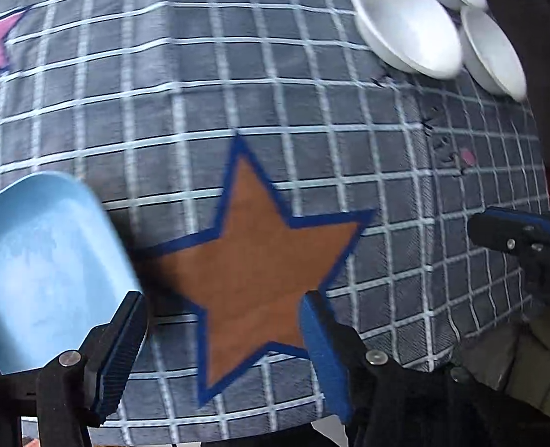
Prompt: Seen from the camera, which is farther off, the spot at pixel column 404, row 266 or the spot at pixel column 174, row 78?
Response: the spot at pixel column 404, row 266

Prompt: closer one? the spot at pixel column 363, row 416 / the spot at pixel column 354, row 50
Response: the spot at pixel column 363, row 416

Prompt: Would the spot at pixel column 13, row 430 be farther from the viewpoint than the spot at pixel column 212, row 343?
Response: no

Prompt: Depth to the spot at pixel column 60, row 191, please. I need it in inches. Round it.
Response: 7 inches

Prompt: Kindly provide the distance between the spot at pixel column 212, row 343 and the spot at pixel column 60, row 191. I need it in inches. Round it.
Response: 6 inches

